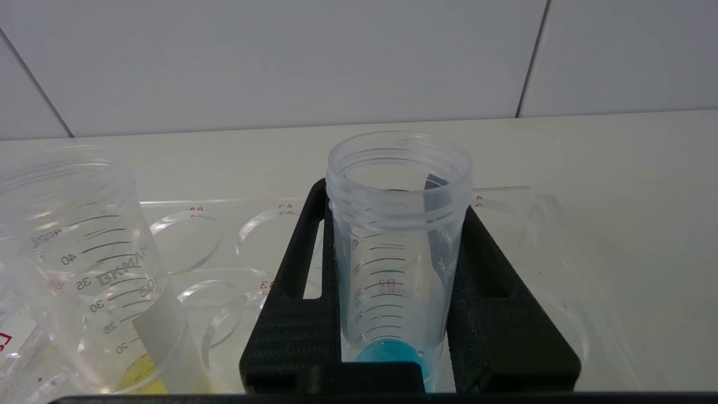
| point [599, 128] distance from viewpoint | 14.4in. |
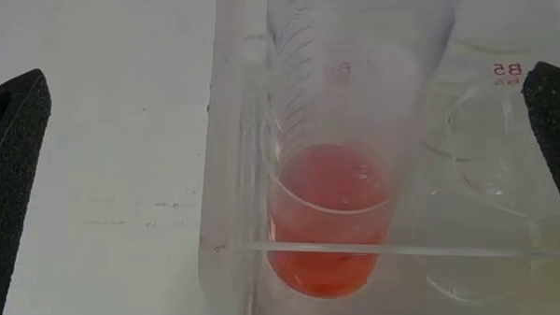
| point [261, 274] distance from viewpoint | 7.2in. |
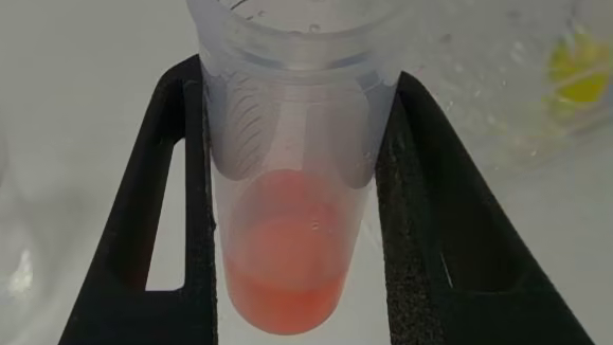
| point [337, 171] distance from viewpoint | 4.5in. |
